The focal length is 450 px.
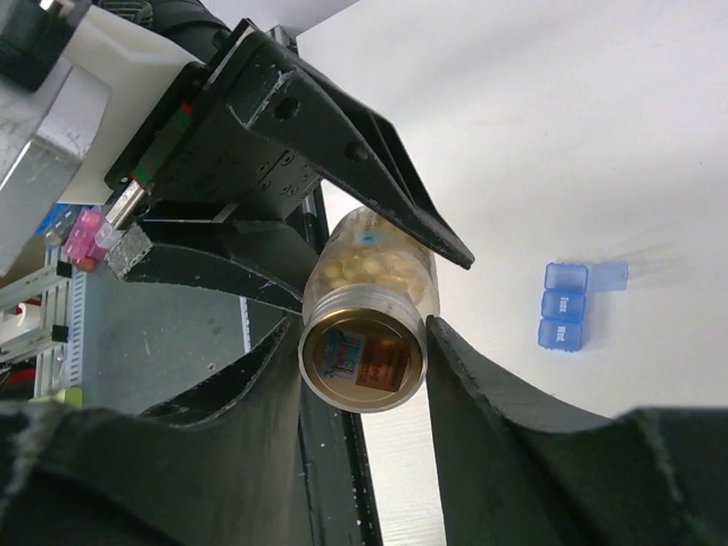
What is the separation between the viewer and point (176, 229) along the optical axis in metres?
0.16

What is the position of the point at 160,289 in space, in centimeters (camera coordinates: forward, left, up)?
(70.6, 33.2, -2.2)

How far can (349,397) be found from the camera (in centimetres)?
8.2

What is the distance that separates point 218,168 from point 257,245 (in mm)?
41

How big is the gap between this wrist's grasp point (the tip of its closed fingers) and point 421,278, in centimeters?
2.6

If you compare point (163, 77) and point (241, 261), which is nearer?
point (163, 77)

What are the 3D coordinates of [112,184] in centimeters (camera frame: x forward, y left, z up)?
(14.9, 8.7, 3.1)

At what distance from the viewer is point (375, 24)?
661 millimetres

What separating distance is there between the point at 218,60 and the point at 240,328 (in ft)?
1.71

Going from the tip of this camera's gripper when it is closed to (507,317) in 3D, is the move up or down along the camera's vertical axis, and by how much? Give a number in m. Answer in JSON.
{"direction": "down", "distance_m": 0.028}

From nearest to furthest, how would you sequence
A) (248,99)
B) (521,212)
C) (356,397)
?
1. (356,397)
2. (248,99)
3. (521,212)

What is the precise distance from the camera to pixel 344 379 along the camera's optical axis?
9.2 centimetres

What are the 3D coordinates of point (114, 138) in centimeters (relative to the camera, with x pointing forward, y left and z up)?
(13.7, 7.9, 4.3)

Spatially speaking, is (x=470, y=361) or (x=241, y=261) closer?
(x=470, y=361)

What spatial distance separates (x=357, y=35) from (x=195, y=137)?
621mm

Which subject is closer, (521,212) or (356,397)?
(356,397)

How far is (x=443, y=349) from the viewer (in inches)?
4.63

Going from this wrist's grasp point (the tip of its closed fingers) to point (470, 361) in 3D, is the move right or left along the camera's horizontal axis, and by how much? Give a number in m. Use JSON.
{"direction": "right", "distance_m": 0.026}

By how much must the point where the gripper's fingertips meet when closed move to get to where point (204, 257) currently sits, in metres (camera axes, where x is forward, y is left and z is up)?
(0.016, 0.060, 0.024)

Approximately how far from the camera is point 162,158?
14.2cm

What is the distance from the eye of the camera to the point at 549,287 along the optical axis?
1.465ft

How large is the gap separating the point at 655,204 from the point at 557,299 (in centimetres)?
13.8

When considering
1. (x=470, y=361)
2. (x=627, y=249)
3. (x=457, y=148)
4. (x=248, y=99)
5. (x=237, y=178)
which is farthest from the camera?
(x=457, y=148)

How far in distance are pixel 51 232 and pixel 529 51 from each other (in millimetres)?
836

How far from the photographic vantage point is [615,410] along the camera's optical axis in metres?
0.41

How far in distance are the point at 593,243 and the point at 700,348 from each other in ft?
0.43

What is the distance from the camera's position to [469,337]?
0.48 m
